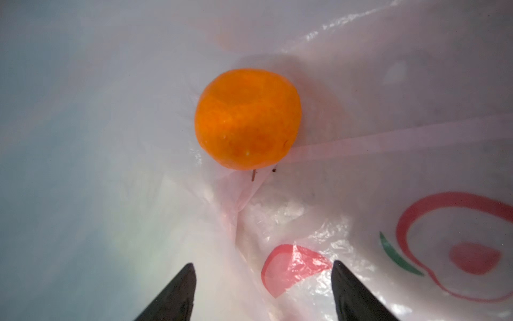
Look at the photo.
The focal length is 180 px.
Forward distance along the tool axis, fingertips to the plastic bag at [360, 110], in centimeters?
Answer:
4.3 cm
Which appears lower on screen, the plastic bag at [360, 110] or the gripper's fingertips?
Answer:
the gripper's fingertips
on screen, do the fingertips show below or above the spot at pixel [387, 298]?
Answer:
above
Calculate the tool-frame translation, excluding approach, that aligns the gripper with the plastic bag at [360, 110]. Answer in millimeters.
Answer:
58 mm to the right, 68 mm up
